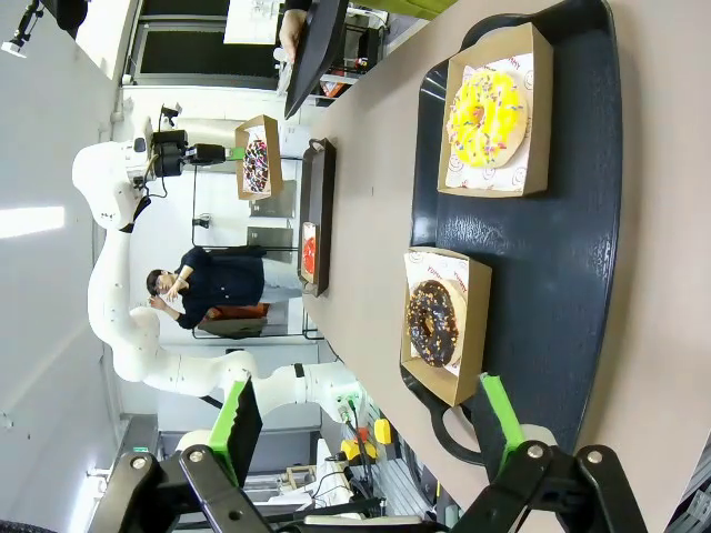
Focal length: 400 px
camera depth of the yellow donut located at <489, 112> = 30.7 centimeters
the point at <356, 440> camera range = 105.5 centimeters
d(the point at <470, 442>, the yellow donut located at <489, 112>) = 33.1 centimeters
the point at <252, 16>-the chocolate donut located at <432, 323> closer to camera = the chocolate donut located at <432, 323>
